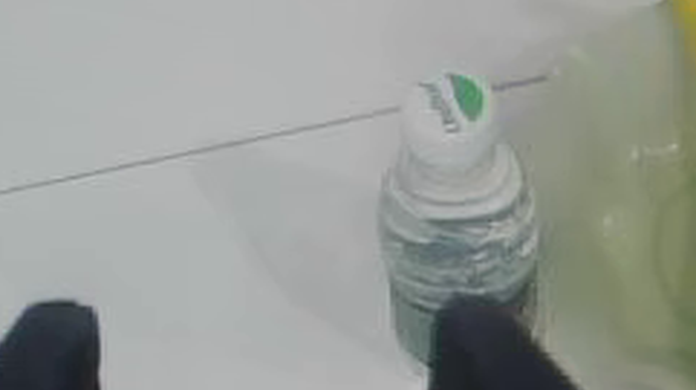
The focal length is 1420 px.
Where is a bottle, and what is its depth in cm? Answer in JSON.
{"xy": [457, 223], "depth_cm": 50.6}
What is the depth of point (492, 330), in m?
0.11
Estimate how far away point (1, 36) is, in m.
0.77
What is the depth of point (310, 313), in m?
0.63
